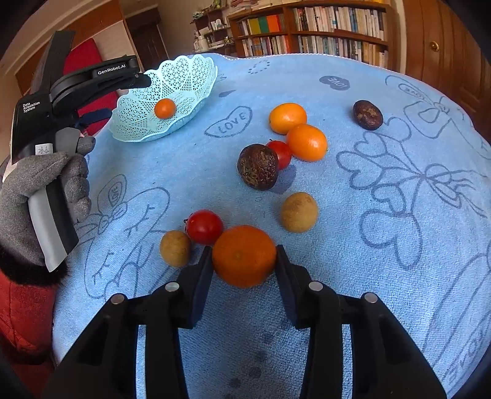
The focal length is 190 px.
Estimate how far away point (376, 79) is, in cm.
27.4
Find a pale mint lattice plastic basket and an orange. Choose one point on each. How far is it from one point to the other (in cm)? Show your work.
Pale mint lattice plastic basket: at (186, 81), depth: about 33.2 cm
Orange: at (244, 252), depth: about 10.0 cm
Gap across the image: about 31.3 cm
Depth gap = 33.2 - 10.0 = 23.2 cm
Distance = sqrt(gap across the image^2 + depth gap^2) = sqrt(31.3^2 + 23.2^2) = 39.0 cm
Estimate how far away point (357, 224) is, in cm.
12.4
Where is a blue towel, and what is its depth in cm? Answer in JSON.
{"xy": [401, 194], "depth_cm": 12.6}
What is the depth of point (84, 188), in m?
0.125
